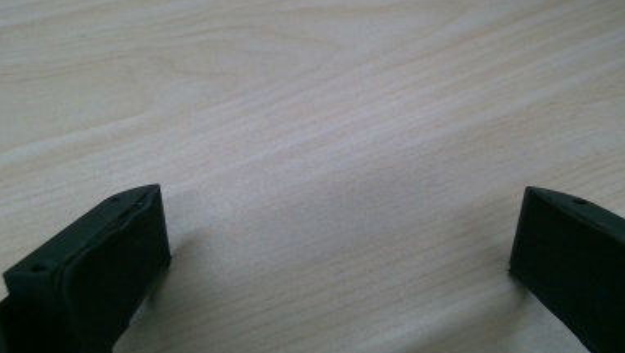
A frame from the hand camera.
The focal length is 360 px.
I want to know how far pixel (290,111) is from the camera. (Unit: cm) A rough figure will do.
That's 12 cm.

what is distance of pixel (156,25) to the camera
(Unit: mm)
It's 138 mm away.

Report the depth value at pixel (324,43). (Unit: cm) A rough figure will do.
Approximately 13 cm.

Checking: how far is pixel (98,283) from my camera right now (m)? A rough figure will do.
About 0.06 m from the camera.

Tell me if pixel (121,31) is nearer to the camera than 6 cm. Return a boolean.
false

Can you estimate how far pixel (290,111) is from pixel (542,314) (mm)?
About 94 mm, straight-line.

